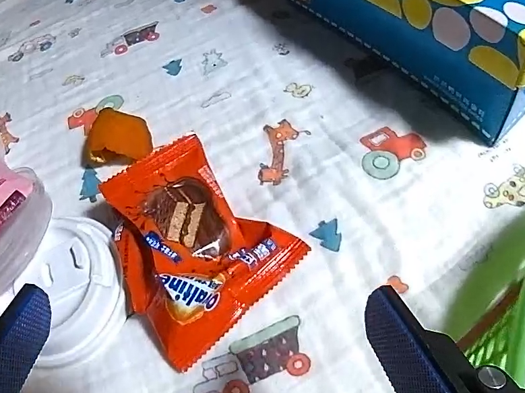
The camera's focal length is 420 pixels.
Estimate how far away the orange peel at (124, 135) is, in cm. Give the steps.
True size ≈ 4.4 cm
Opposite edges: (85, 138), (151, 134)
Size in pixels = √((151 - 85)² + (138 - 134)²) = 66 px
Depth = focal length × true size / size in pixels = 420 × 4.4 / 66 = 28.0 cm
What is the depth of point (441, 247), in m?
0.19
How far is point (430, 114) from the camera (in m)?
0.24
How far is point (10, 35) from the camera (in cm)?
41.6
